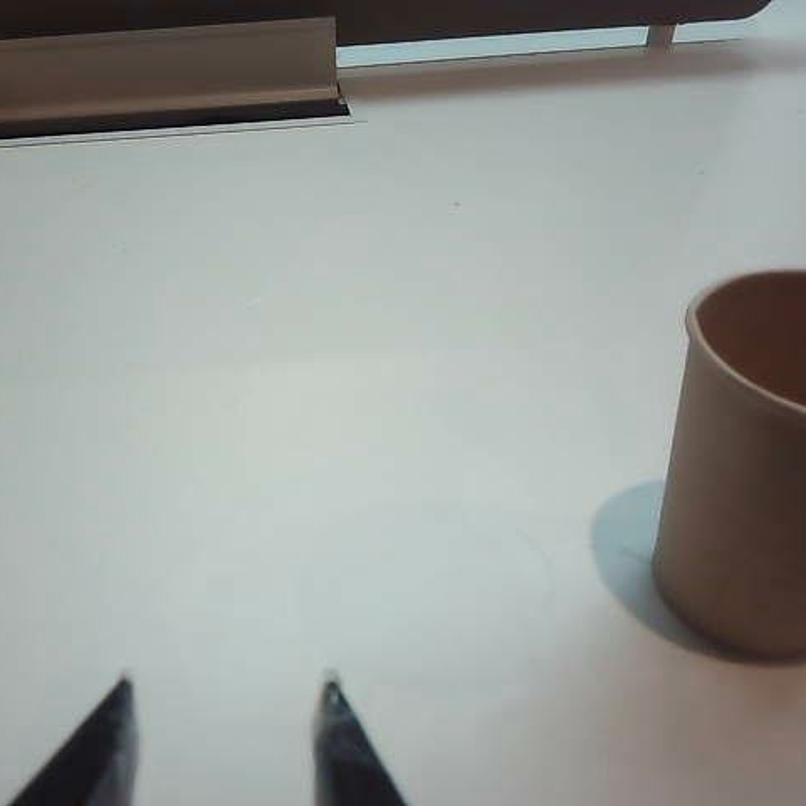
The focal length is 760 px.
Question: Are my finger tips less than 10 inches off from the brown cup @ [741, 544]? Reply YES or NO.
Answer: YES

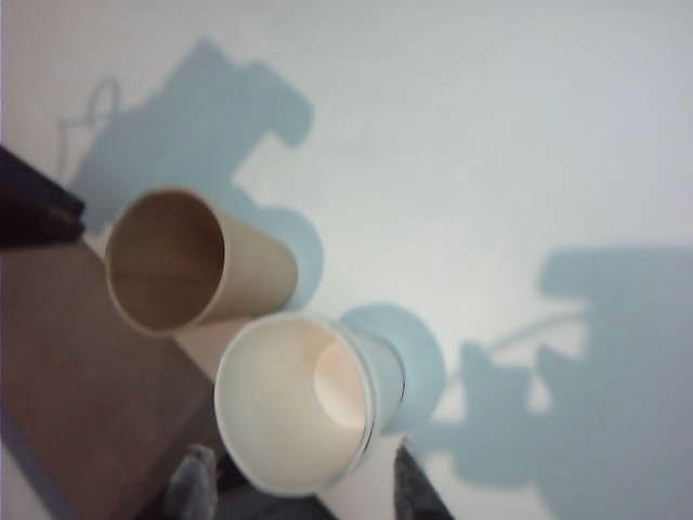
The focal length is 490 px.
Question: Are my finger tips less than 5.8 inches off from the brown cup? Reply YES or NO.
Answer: NO

